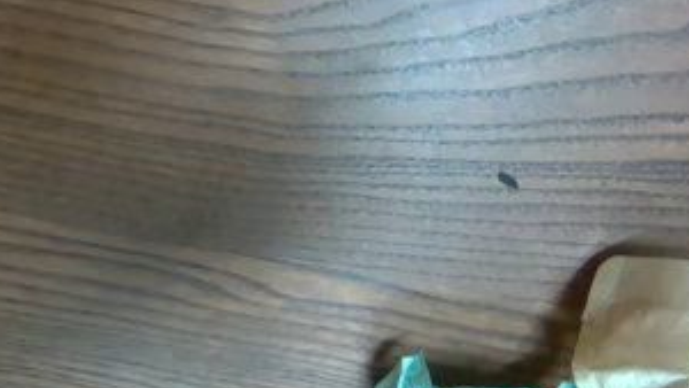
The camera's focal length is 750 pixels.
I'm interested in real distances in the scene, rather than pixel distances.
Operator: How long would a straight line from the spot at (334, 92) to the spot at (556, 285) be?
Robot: 11.3 centimetres
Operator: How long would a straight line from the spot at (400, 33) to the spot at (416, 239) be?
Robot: 7.6 centimetres
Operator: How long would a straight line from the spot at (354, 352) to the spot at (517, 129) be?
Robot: 10.4 centimetres
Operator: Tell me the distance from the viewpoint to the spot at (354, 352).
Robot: 29.3 centimetres
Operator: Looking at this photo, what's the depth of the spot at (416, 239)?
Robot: 28.5 centimetres
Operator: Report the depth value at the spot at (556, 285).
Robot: 29.6 centimetres
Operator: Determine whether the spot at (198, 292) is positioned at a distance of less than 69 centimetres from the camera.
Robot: yes
